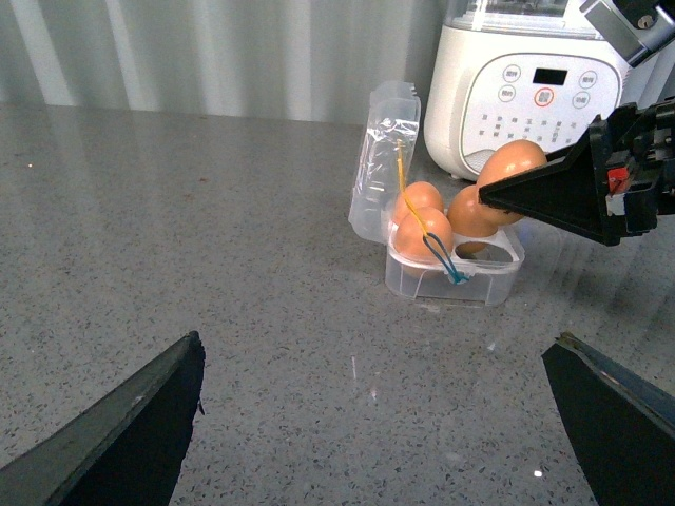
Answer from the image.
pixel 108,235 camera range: 373 mm
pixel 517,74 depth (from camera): 418 mm
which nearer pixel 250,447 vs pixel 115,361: pixel 250,447
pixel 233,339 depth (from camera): 269 mm
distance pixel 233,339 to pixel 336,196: 240 mm
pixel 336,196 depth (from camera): 466 mm
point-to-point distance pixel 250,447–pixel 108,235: 258 mm
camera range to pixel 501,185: 277 mm
